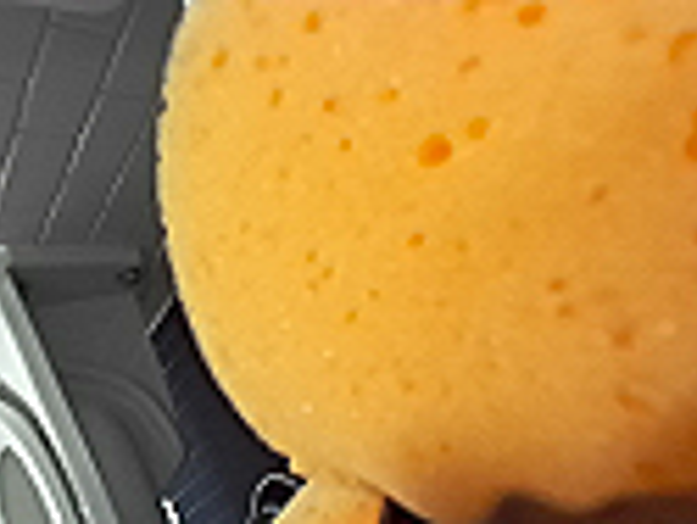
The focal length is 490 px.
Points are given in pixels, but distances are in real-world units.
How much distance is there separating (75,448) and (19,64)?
480mm

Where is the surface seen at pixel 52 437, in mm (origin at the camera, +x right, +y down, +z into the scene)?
(-390, 232, 647)

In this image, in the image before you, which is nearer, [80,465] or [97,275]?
[80,465]

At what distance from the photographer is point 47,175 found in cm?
70.7

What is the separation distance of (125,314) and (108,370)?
5.08 inches

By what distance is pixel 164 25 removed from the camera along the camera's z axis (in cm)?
62.3

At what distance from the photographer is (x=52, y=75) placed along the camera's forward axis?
593mm

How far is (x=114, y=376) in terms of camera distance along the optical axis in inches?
34.57

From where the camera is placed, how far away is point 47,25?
0.545 meters

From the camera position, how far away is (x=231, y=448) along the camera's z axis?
1.096 metres

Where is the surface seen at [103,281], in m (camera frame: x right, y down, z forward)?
(-0.458, 0.037, 0.920)

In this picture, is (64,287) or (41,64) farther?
(64,287)

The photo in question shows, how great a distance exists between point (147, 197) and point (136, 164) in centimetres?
8.8

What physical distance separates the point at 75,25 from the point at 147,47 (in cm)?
9.0

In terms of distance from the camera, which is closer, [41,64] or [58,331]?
[41,64]

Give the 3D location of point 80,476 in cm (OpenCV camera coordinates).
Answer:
(-34.6, 27.8, 63.4)

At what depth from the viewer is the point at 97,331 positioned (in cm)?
91.8

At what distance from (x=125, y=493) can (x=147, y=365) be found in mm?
279

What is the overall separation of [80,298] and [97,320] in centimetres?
5.1

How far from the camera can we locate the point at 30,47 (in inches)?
21.81

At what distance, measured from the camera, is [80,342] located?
2.909 feet
